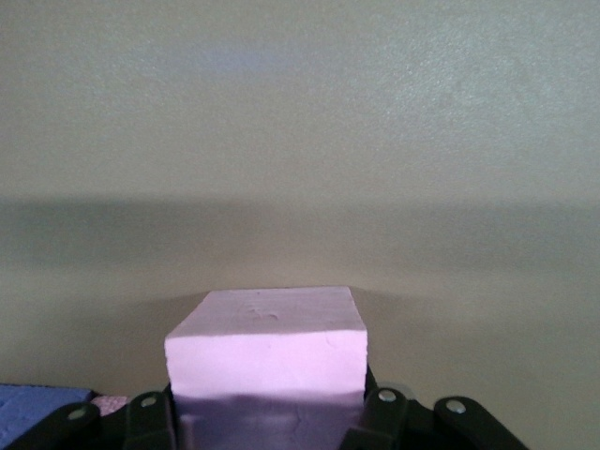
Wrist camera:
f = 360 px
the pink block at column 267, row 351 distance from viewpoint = 111 mm.
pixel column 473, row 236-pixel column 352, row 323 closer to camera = Pixel column 352, row 323.
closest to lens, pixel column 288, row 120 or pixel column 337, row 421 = Pixel column 337, row 421.
